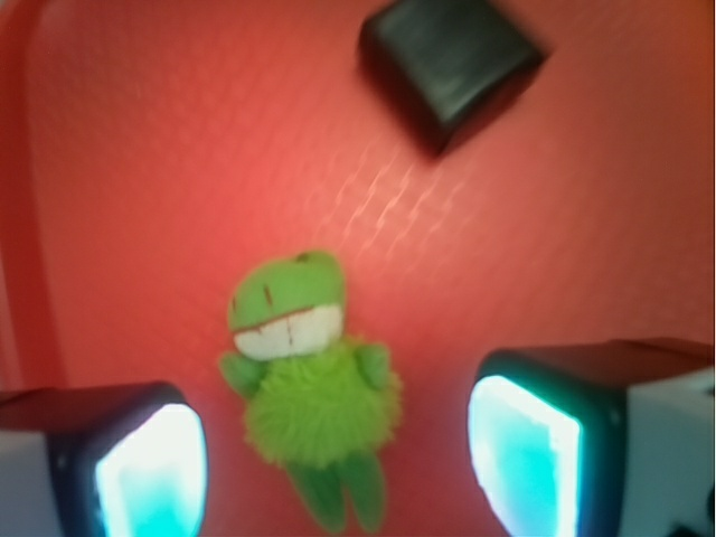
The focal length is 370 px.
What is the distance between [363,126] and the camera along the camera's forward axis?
0.13 meters

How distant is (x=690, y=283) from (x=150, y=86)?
0.21 meters

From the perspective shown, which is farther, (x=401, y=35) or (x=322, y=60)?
(x=322, y=60)

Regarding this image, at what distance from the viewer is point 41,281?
0.422ft

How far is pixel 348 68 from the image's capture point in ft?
0.42

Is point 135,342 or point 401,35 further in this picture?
point 135,342

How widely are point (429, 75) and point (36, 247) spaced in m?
0.15

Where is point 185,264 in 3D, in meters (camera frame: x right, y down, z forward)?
(-0.054, -0.003, 0.129)

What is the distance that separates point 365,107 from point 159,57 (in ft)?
0.26

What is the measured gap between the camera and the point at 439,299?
125 millimetres

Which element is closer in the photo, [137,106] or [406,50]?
[406,50]

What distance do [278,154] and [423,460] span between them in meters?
0.12

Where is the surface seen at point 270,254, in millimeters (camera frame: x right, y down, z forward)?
(-24, -7, 127)

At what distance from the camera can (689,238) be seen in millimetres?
121

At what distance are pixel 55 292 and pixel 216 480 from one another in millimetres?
90

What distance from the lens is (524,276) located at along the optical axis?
12.4 cm

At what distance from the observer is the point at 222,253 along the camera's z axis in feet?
0.42

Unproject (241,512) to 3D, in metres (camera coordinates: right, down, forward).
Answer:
(-0.034, 0.083, 0.124)

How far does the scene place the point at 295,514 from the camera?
4.84 inches

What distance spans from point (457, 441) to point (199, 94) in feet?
0.50

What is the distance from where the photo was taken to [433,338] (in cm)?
12.4
